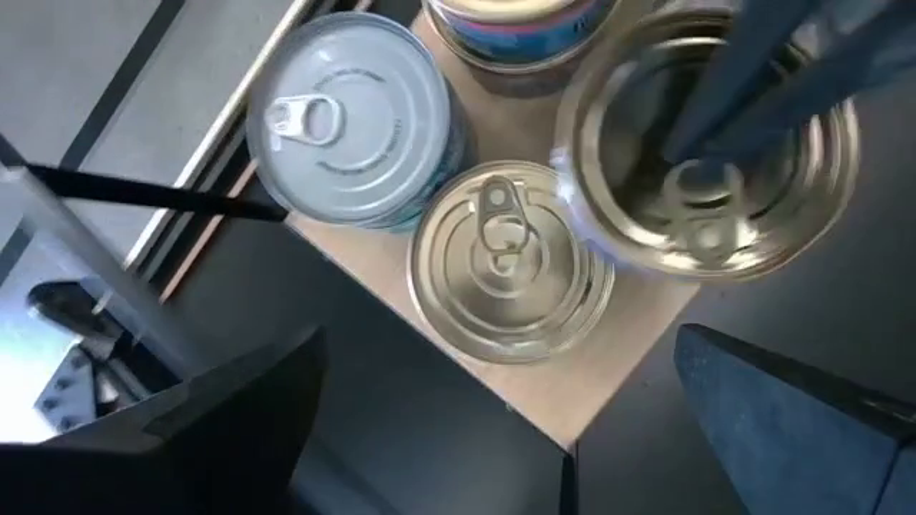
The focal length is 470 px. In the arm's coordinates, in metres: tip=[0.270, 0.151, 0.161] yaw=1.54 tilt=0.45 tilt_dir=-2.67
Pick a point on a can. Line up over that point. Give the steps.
Can: at (510, 281)
Where the gripper would land: (533, 318)
Offset right in the image: about -0.008 m
Offset up in the image: about 0.015 m
Image right, in the arm's axes = (cos(yaw), sin(yaw)) = (cos(1.54), sin(1.54)) = (0.031, 1.000)
Image up, in the arm's axes = (-sin(yaw), cos(yaw)) = (-1.000, 0.031)
Move = offset right * image right + offset up * image up = -0.008 * (0.031, 1.000) + 0.015 * (-1.000, 0.031) = (-0.015, -0.008) m
Goal = tip + move = (0.270, 0.151) + (-0.015, -0.008) = (0.255, 0.143) m
Distance to move = sqrt((-0.015)^2 + (-0.008)^2) = 0.017 m
Already lined up (within 0.02 m)? 0.017 < 0.02, so yes
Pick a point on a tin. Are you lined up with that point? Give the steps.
Tin: at (702, 228)
Where the gripper would land: (533, 318)
Offset right in the image: about 0.050 m
Offset up in the image: about 0.029 m
Image right, in the arm's axes = (cos(yaw), sin(yaw)) = (cos(1.54), sin(1.54)) = (0.031, 1.000)
Image up, in the arm's axes = (-sin(yaw), cos(yaw)) = (-1.000, 0.031)
Move = offset right * image right + offset up * image up = 0.050 * (0.031, 1.000) + 0.029 * (-1.000, 0.031) = (-0.027, 0.051) m
Goal = tip + move = (0.270, 0.151) + (-0.027, 0.051) = (0.243, 0.202) m
Distance to move = sqrt((-0.027)^2 + 0.051^2) = 0.058 m
Lined up (within 0.02 m)? 0.058 >= 0.02, so no
